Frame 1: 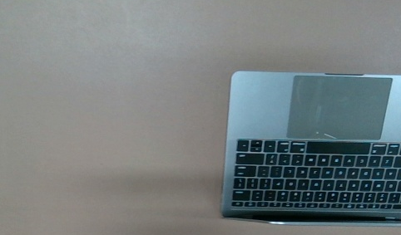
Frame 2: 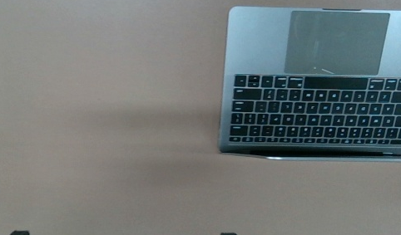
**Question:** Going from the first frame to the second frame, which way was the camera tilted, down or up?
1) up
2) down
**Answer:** 2

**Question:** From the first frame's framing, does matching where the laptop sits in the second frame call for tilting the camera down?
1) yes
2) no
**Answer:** 1

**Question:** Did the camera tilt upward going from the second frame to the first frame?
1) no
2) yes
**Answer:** 2

